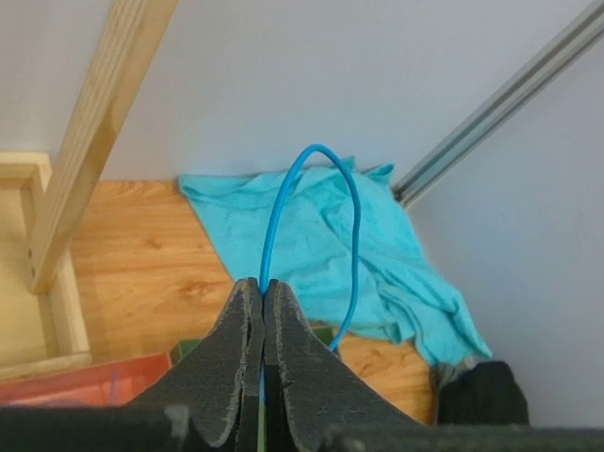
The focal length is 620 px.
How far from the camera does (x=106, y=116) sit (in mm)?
397

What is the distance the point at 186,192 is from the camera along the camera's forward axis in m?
0.751

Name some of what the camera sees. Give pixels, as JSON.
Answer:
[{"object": "blue cable", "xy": [269, 239]}]

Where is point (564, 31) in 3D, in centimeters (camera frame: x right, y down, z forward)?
(31.5, -23.6, 76.3)

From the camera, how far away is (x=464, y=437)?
0.033 metres

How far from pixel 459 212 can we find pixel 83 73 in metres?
0.588

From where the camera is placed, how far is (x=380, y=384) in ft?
2.501

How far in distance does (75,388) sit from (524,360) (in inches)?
23.01

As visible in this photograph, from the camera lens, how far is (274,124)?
2.403ft

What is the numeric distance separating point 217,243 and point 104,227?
13.6cm

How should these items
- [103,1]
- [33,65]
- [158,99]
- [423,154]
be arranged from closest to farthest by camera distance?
1. [103,1]
2. [33,65]
3. [158,99]
4. [423,154]

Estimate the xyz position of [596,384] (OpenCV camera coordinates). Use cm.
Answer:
(35.6, 19.3, 77.2)

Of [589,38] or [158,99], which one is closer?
[158,99]

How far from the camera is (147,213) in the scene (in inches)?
28.25

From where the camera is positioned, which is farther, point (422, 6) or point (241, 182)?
point (241, 182)

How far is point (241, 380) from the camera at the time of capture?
0.088 m

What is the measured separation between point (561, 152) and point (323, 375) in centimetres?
79.0

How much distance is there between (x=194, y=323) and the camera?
675 mm
